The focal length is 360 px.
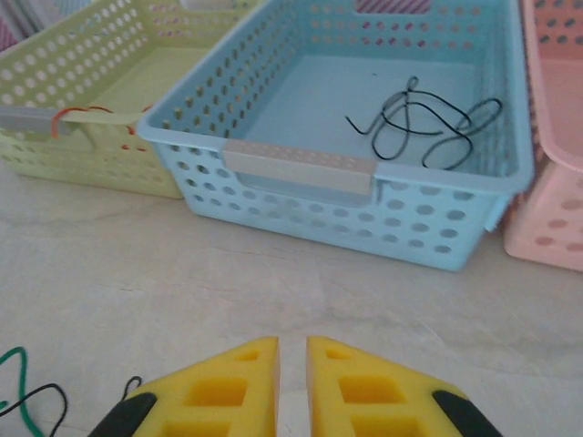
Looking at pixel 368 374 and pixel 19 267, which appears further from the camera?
pixel 19 267

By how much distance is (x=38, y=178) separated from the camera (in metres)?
0.330

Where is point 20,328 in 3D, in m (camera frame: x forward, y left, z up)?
(0.226, 0.170, -0.069)

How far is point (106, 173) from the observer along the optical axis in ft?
0.936

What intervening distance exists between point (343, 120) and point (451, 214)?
0.594 ft

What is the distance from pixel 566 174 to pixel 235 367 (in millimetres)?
167

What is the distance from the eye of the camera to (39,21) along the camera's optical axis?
0.645m

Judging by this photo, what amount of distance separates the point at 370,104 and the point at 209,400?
322 mm

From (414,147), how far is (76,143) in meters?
0.260

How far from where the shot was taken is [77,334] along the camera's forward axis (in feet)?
0.716

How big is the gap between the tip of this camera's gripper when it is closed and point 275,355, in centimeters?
1.2

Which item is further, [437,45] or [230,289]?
[437,45]

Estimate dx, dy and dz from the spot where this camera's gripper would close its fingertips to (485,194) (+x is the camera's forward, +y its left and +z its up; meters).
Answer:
(0.056, -0.081, 0.046)

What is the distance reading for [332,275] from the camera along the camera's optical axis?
0.225 m

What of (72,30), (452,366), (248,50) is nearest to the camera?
(452,366)

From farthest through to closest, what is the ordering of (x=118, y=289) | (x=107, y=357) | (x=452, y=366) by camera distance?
(x=118, y=289) > (x=107, y=357) > (x=452, y=366)

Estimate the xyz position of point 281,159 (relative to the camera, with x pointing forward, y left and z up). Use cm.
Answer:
(17.4, 0.3, 2.9)

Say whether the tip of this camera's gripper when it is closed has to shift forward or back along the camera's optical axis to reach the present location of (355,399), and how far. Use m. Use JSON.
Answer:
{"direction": "back", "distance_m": 0.020}

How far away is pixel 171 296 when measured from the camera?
22.8 cm

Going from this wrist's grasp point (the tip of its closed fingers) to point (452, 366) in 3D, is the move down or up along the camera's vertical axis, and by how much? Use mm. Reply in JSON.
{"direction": "down", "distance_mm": 40}

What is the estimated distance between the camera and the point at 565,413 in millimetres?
163

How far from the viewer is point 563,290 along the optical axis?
20.1 cm

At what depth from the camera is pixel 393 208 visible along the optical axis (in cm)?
18.5

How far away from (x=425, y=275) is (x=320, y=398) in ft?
0.571

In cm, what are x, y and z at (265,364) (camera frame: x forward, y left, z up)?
(7.4, 0.5, -3.0)

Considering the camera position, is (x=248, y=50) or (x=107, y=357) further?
(x=248, y=50)

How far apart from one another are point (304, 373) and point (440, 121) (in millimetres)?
243
